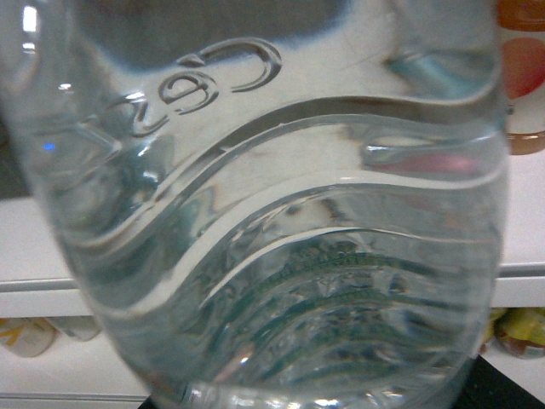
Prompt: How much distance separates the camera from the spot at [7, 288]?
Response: Roughly 0.305 m

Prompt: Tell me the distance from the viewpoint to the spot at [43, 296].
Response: Roughly 0.296 m

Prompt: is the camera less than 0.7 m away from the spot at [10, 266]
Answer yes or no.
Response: Yes

